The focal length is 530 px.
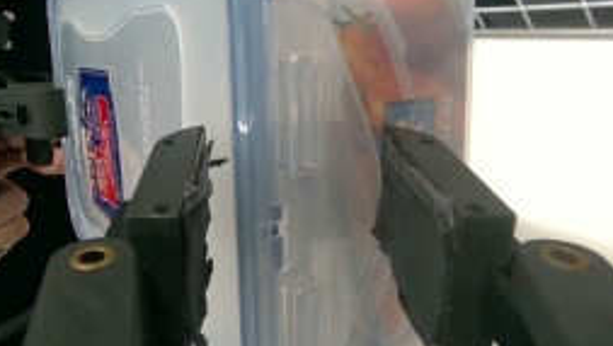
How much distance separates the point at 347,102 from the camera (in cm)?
10.4

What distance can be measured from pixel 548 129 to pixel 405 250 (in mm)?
388

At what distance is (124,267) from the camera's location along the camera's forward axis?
0.215 ft

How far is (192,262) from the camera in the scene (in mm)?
78

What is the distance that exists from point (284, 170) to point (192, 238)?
0.03m

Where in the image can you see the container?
(221, 93)

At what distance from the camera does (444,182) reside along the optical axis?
0.08 metres

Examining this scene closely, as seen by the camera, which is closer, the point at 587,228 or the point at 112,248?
the point at 112,248

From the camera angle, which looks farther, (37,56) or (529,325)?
(37,56)

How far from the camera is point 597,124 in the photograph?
0.41m

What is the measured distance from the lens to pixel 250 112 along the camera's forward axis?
0.09m

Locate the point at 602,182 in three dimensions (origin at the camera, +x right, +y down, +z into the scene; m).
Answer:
(0.203, 0.006, 0.388)

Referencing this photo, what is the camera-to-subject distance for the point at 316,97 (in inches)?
3.83

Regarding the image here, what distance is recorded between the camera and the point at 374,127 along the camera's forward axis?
4.49 inches

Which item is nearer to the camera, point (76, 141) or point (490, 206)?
point (490, 206)

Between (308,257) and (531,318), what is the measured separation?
4.7cm

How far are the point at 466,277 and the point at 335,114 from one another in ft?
0.13

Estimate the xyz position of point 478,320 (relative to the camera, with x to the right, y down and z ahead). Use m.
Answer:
(0.024, 0.021, 0.079)
